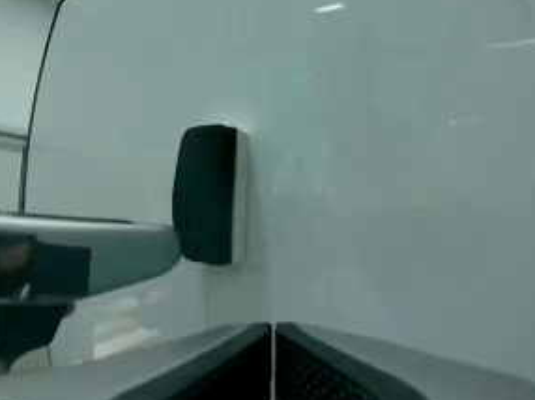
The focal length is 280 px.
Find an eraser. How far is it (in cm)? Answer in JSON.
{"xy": [208, 197], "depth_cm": 20.8}
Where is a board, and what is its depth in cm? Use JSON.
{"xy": [468, 85], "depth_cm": 16.0}
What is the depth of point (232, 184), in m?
0.212
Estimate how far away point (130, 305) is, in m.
0.289
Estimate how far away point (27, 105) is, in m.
1.615
